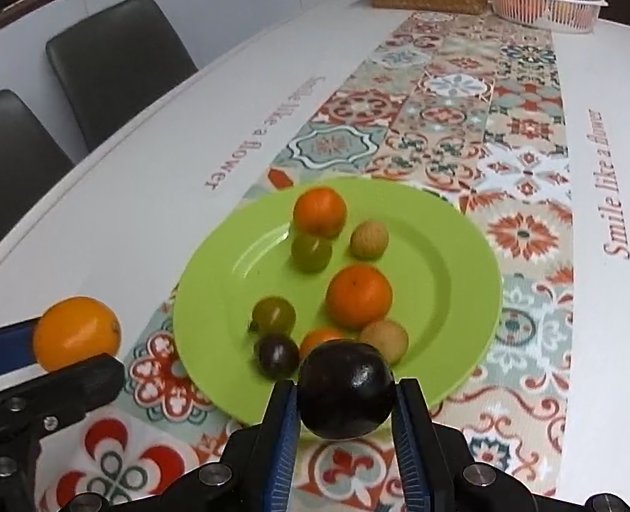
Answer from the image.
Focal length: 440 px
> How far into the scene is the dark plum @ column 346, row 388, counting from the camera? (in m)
0.110 m.
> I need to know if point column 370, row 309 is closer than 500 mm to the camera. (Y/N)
Y
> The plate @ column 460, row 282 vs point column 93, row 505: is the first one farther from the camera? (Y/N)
Y
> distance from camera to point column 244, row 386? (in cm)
I'd estimate 24.7 cm.
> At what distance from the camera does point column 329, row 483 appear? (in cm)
21.4 cm from the camera.
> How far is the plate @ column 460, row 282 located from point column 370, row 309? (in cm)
~6.8 cm
